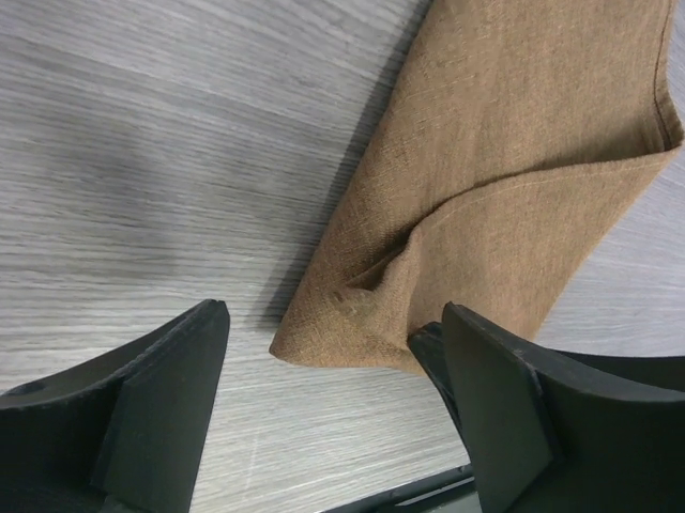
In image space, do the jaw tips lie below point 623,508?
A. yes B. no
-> B.
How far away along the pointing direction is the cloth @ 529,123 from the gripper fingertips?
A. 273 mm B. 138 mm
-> B.
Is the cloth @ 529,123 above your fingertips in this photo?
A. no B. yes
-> B.
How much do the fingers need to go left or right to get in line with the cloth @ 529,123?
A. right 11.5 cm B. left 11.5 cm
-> A.
